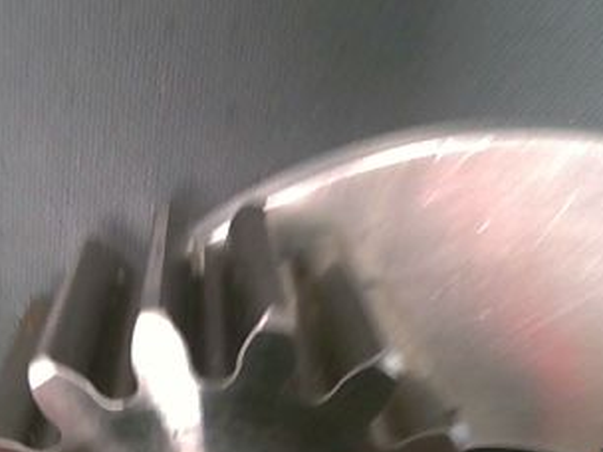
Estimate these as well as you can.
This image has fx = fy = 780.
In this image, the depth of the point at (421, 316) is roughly 0.102 m.
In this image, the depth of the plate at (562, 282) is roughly 0.102 m.
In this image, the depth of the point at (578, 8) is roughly 0.100 m.
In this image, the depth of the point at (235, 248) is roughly 0.084 m.
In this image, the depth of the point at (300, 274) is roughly 0.091 m.
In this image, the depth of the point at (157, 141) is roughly 0.097 m.
